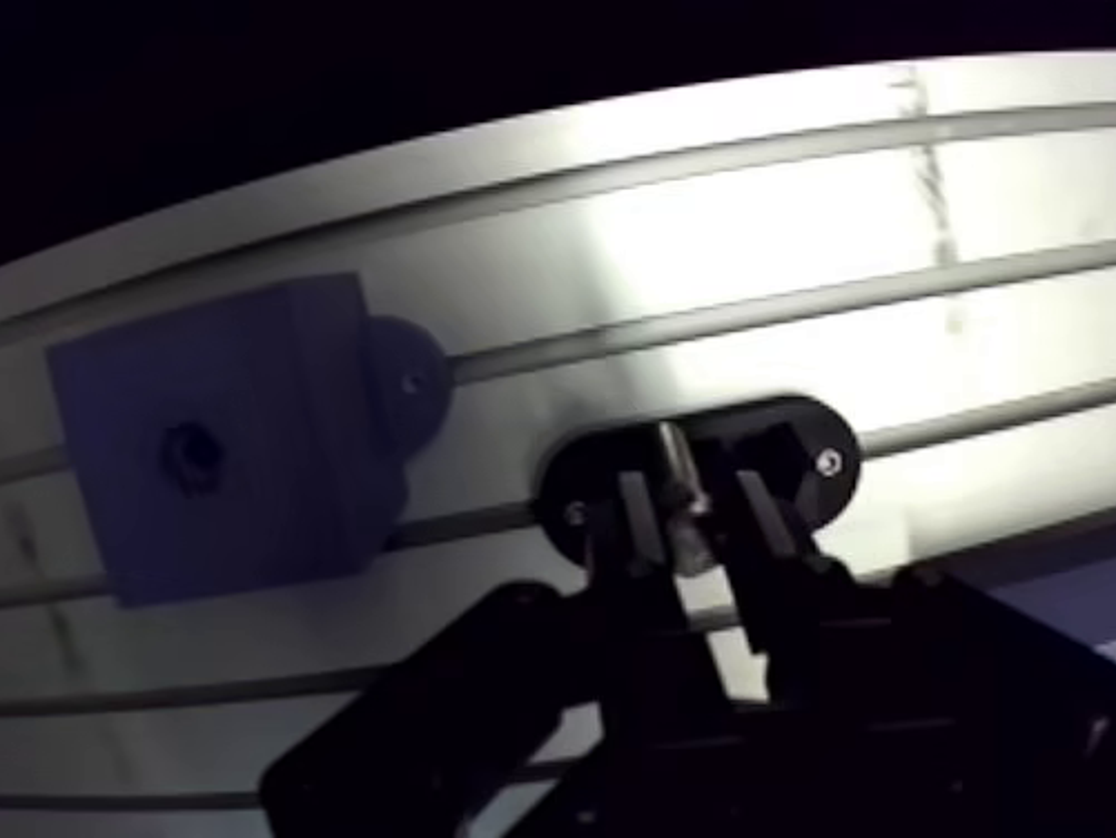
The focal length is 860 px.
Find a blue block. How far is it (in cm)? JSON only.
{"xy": [279, 368], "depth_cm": 19.8}
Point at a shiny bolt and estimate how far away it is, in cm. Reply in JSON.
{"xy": [676, 473], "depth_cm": 18.6}
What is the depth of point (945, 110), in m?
0.244
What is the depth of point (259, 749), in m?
0.300
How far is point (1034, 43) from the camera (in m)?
0.240
